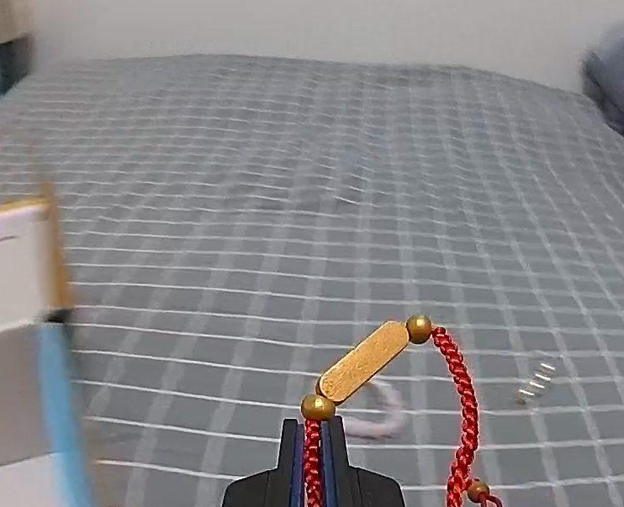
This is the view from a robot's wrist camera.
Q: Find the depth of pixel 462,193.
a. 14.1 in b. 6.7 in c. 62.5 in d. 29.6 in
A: d
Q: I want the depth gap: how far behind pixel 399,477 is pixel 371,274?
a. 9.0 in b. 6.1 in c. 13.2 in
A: a
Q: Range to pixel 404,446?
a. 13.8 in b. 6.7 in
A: a
